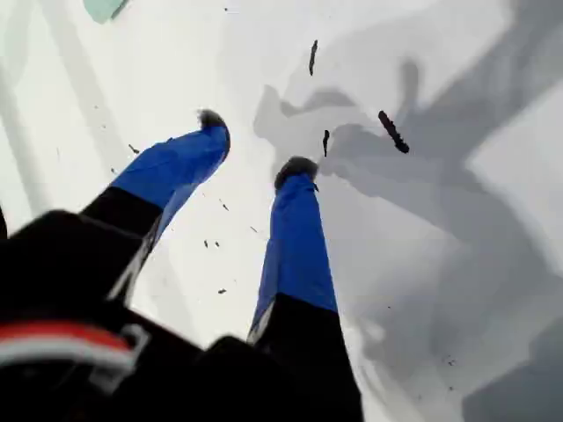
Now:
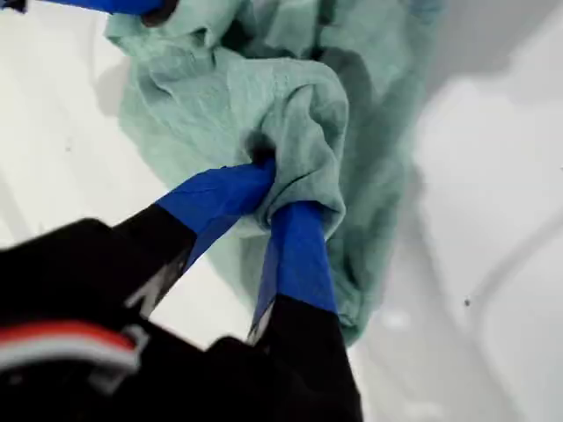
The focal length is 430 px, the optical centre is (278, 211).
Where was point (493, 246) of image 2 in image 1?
out of view
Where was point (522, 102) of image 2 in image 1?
out of view
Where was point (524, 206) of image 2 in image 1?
out of view
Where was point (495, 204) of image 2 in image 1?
out of view
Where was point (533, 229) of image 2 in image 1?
out of view
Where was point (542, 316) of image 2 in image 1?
out of view
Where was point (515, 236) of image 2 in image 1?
out of view
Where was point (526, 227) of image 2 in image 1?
out of view
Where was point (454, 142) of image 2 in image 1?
out of view
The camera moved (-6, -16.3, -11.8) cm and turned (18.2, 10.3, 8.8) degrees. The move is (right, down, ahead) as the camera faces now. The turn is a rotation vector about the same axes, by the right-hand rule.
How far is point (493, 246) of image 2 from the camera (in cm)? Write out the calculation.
Match in image 1: out of view, so can't triangulate
Estimated depth ≈ 20.2 cm
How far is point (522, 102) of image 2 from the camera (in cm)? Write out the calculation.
Match in image 1: out of view, so can't triangulate
Estimated depth ≈ 17.7 cm
